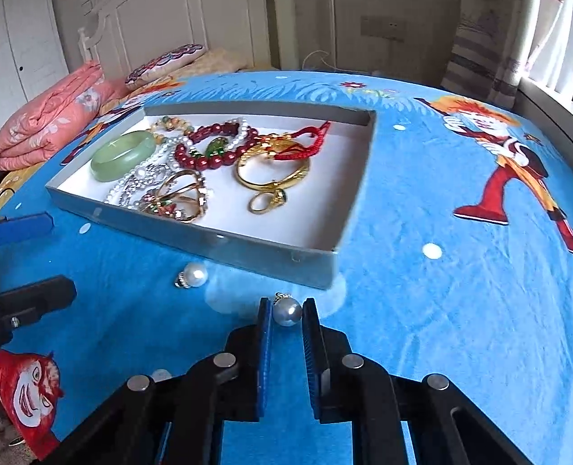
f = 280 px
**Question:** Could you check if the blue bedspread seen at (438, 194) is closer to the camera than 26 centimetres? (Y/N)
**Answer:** Y

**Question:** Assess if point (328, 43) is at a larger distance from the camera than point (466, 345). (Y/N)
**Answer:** Y

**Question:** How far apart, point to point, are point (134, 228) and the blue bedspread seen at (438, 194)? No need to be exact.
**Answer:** About 22 centimetres

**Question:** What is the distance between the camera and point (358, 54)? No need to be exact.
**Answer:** About 91 centimetres

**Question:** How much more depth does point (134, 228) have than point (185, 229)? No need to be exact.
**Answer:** About 3 centimetres

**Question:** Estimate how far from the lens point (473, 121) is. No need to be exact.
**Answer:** About 28 centimetres

